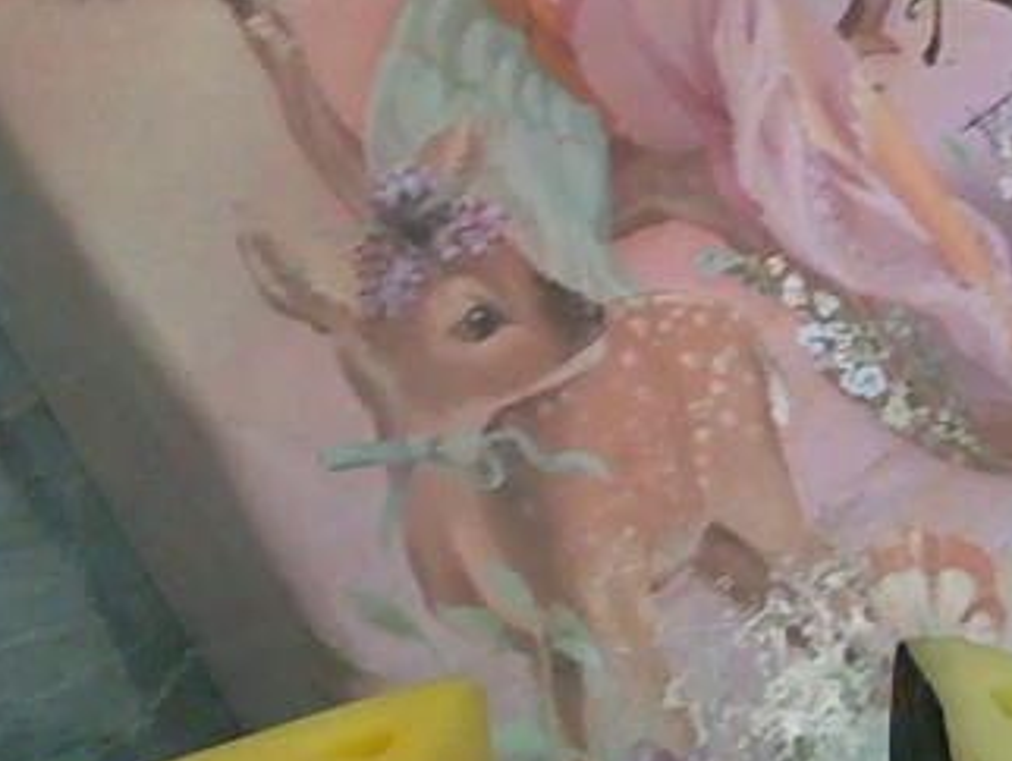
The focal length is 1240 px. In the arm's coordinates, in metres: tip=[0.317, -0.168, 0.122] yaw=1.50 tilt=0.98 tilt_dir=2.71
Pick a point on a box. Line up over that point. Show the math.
Box: at (623, 121)
Where the gripper would land: (556, 730)
Offset right in the image ≈ 0.004 m
Offset up in the image ≈ 0.066 m
Image right, in the arm's axes = (cos(yaw), sin(yaw)) = (cos(1.50), sin(1.50)) = (0.071, 0.997)
Image up, in the arm's axes = (-sin(yaw), cos(yaw)) = (-0.997, 0.071)
Move = offset right * image right + offset up * image up = 0.004 * (0.071, 0.997) + 0.066 * (-0.997, 0.071) = (-0.066, 0.009) m
New position = tip + move = (0.317, -0.168) + (-0.066, 0.009) = (0.251, -0.159) m
Length of the move = sqrt((-0.066)^2 + 0.009^2) = 0.067 m
Lined up to begin with (within 0.02 m)? 0.067 >= 0.02, so no
